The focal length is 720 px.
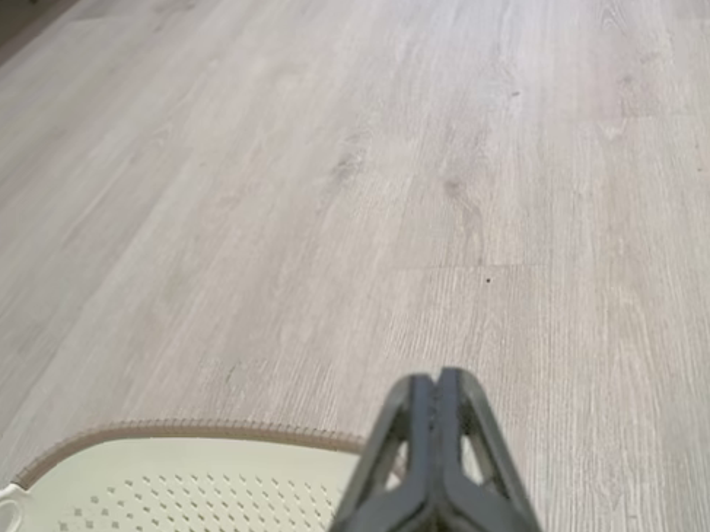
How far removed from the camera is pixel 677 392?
64.2cm

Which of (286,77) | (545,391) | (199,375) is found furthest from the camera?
(286,77)

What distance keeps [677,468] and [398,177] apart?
56.0 cm

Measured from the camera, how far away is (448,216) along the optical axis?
36.36 inches

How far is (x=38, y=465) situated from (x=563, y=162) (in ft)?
2.350

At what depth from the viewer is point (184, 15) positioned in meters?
1.703

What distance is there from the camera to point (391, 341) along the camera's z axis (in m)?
0.774

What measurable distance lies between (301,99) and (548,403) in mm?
777

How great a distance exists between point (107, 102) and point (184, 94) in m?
0.154

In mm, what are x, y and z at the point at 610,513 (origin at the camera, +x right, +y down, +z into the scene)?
(208, 203, 570)

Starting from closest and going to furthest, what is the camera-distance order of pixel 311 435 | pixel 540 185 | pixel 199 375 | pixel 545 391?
pixel 311 435 < pixel 545 391 < pixel 199 375 < pixel 540 185

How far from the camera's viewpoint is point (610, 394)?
0.658 metres

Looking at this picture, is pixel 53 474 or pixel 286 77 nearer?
pixel 53 474

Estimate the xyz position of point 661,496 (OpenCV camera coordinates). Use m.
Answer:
(0.251, 0.190, 0.570)

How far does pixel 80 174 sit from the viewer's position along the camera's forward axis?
121.6 centimetres

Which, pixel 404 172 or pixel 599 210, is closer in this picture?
pixel 599 210

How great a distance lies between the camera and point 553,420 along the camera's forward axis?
25.69 inches

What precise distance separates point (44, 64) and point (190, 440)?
1.344m

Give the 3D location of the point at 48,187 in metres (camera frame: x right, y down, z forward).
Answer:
(-0.478, -0.122, 1.200)

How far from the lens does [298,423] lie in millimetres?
719

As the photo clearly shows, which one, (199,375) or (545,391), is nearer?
(545,391)

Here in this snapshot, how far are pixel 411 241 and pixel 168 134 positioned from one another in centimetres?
55.3

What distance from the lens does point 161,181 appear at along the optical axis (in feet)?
3.741
